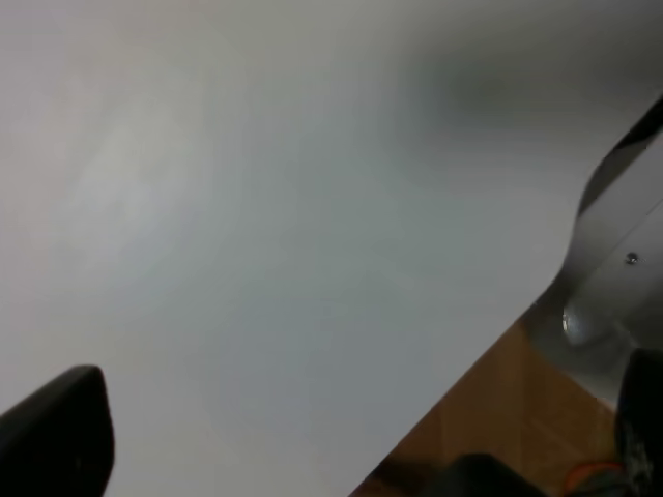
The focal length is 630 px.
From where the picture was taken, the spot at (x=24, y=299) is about 32.2 centimeters away.
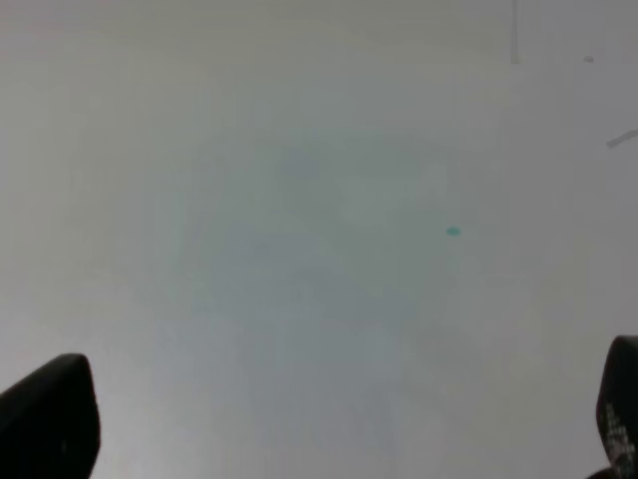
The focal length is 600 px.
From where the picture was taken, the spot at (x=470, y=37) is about 52.7 centimeters away.
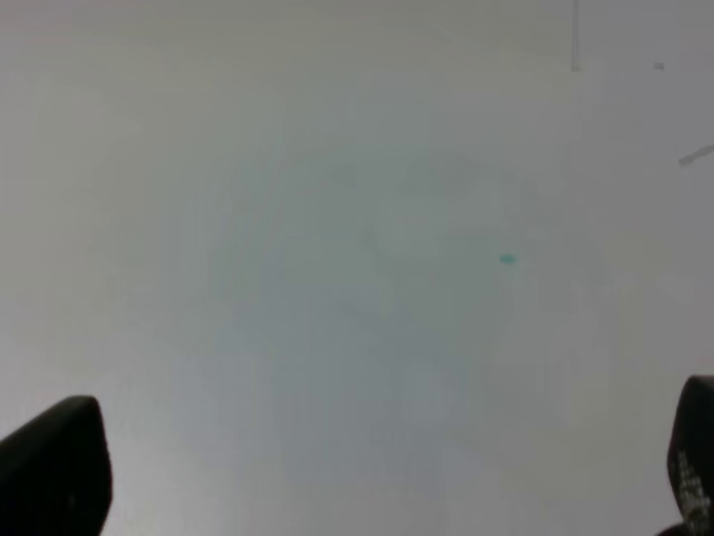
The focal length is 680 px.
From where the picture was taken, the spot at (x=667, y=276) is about 41.6 centimeters away.
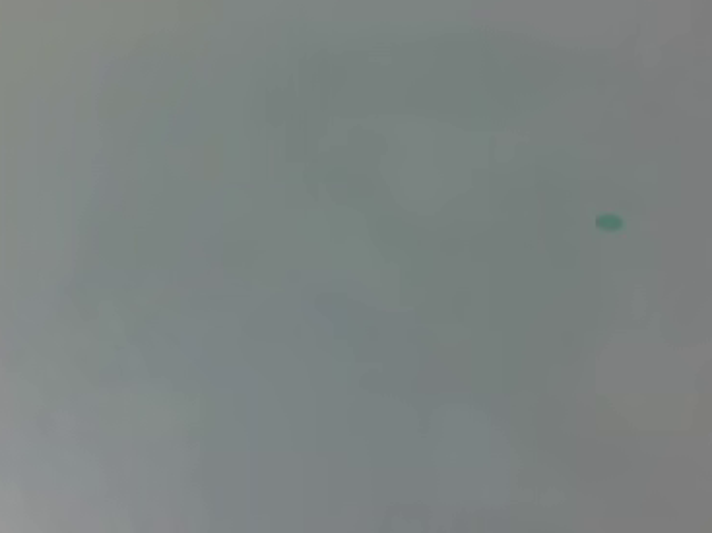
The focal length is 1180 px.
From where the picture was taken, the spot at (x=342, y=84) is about 45.7 centimeters away.
